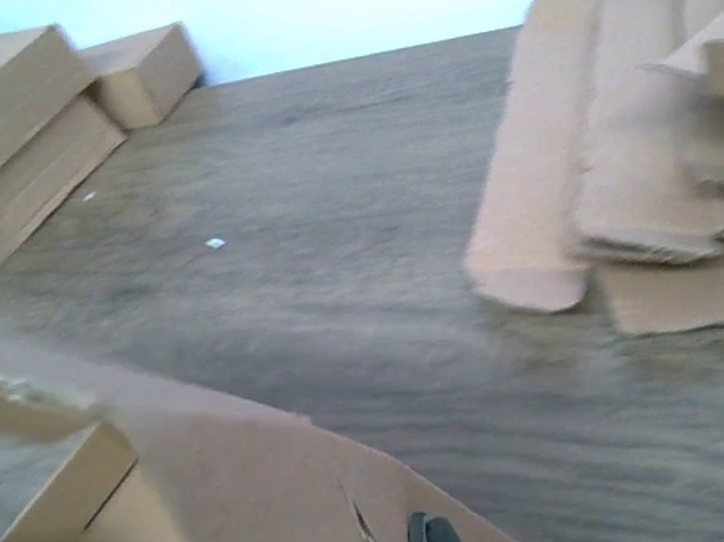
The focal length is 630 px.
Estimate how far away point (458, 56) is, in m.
0.478
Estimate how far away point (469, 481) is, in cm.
23.5
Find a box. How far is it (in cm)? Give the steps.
Location: (146, 69)
Opposite edges: (91, 94), (198, 64)
Span in the image = sqrt((198 - 91)^2 + (94 - 64)^2) = 111 px
Actual span ≈ 10.7 cm
Distance from the camera = focal length * actual span / span in the image = 630 * 10.7 / 111 = 60.7 cm
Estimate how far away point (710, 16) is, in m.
0.367
